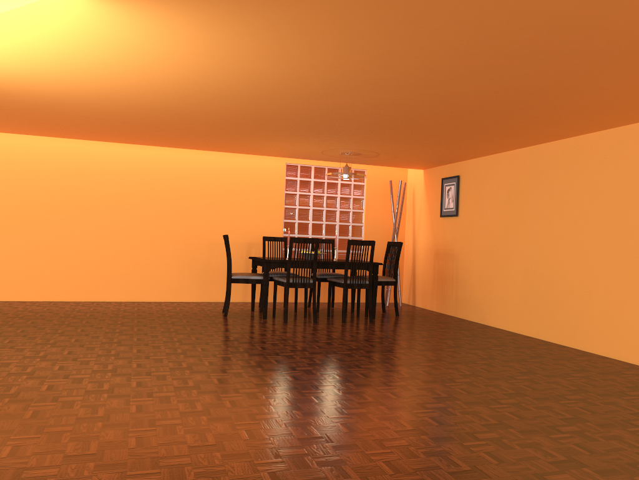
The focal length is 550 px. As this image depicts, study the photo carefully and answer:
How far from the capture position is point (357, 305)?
19.0ft

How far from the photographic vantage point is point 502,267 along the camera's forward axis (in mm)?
5356

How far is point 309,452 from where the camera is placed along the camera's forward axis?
80.5 inches

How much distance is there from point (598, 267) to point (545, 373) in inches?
47.5

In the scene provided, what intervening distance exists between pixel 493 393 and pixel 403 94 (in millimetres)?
1847

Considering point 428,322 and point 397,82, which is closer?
point 397,82

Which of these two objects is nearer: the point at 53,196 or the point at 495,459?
the point at 495,459

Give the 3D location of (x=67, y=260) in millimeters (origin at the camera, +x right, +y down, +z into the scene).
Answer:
(-2757, 222, 6059)

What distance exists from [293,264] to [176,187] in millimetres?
2050

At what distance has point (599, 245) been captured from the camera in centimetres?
425

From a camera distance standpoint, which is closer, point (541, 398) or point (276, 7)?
point (276, 7)

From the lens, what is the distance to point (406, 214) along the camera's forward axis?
7320mm

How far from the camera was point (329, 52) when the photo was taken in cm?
275

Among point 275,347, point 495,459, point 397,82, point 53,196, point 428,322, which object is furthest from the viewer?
point 53,196

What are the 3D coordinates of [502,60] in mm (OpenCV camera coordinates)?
(911, -893, 2754)

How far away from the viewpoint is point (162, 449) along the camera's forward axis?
2.01m

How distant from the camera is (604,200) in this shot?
422 centimetres

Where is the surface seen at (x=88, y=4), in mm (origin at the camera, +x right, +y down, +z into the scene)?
(-954, -970, 2284)

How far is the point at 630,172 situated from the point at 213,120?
10.4ft

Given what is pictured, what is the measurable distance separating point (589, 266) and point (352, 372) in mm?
2249

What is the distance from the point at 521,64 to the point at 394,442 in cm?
194

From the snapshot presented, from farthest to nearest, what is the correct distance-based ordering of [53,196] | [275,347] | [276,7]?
1. [53,196]
2. [275,347]
3. [276,7]

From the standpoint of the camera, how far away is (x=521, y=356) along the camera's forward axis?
4.02 meters
